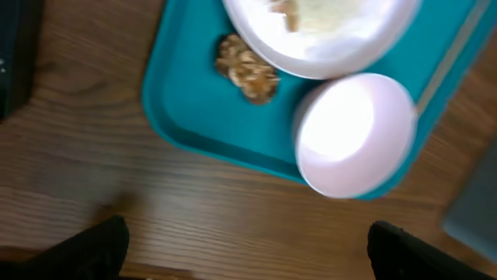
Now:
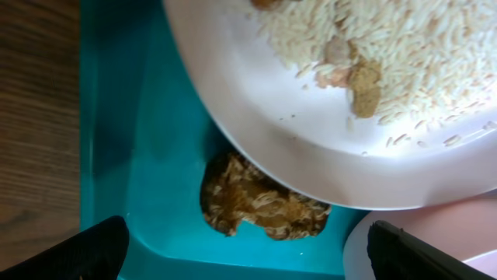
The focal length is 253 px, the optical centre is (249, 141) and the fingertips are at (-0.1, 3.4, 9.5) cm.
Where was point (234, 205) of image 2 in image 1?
[228, 59]
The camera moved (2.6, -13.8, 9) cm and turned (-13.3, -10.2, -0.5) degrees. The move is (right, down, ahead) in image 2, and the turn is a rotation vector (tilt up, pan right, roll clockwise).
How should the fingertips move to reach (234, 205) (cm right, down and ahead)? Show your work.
Match in image 1: (228, 59)
Lens distortion: small
Corrected for the turn = (228, 59) rotated by (13.3, 10.2, 0.5) degrees = (275, -13)
Parallax in y = -13 - 205 = -218 px
Pixels from centre = -13 - 141 = -154 px
Depth = (focal length * move down - pixels from centre * move ahead) / parallax = (253 * (-13.8) - (-154) * 9) / (-218) = (-3491.4 - (-1386)) / (-218) = -2105.4 / (-218) = 9.7 cm
Right of the camera = (x - centre x) * depth / focal length = (234 - 249) * 9.7 / 253 = -0.6 cm
Down from the camera = (y - centre y) * depth / focal length = (205 - 141) * 9.7 / 253 = 2.5 cm
Offset = (right, down, depth) - fingertips = (-0.6, 2.5, 9.7) - (-0.1, 3.4, 9.5) = (-0.5, -0.9, 0.2) cm
If I closed now, would that point be between the fingertips? yes
